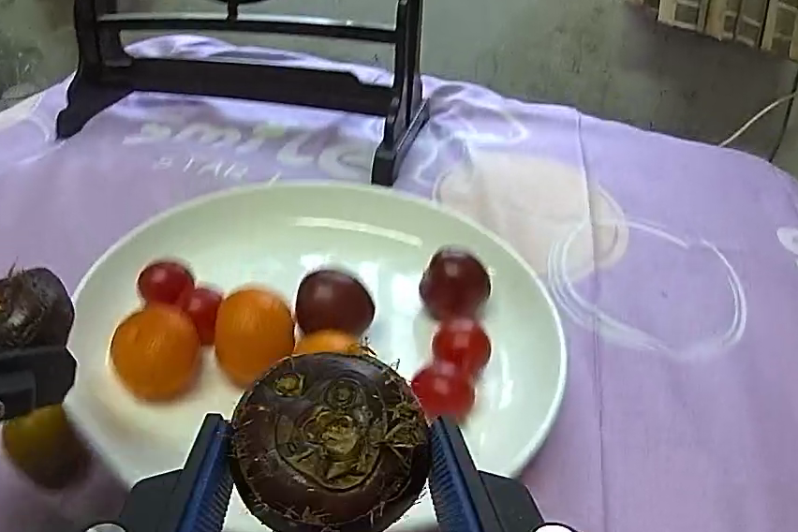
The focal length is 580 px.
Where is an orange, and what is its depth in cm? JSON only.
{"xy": [154, 346], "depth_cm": 25.8}
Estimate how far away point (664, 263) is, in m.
0.362
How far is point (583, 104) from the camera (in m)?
1.015
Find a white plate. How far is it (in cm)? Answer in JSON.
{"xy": [269, 235], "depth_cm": 37.1}
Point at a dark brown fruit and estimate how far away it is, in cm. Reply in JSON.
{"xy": [331, 455], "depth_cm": 10.5}
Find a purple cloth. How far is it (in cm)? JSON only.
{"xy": [742, 413], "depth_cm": 25.8}
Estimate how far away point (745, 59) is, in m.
0.815
